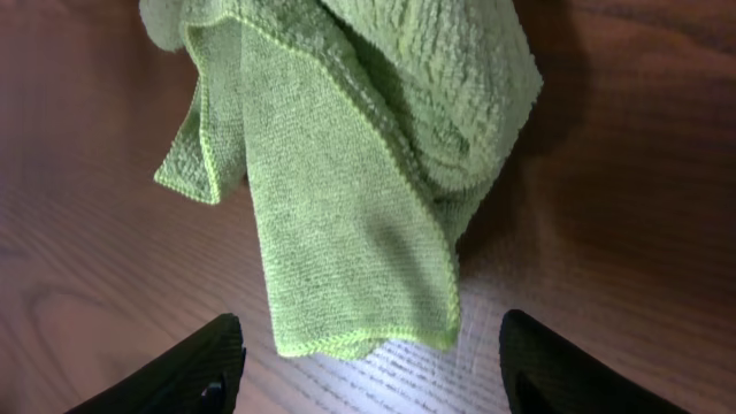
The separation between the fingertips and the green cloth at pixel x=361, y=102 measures six centimetres.
